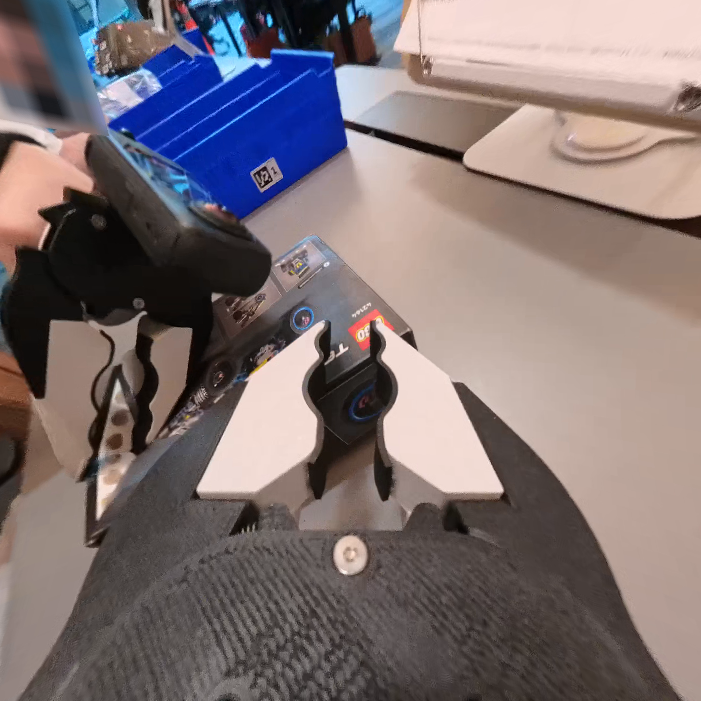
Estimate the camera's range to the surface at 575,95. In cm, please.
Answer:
17.6 cm
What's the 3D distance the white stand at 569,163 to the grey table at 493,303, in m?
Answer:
0.178 m
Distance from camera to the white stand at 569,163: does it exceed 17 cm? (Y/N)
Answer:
Y
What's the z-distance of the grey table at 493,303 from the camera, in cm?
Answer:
23.5 cm
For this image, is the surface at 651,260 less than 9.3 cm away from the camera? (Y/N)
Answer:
N
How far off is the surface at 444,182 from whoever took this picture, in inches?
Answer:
13.1 in
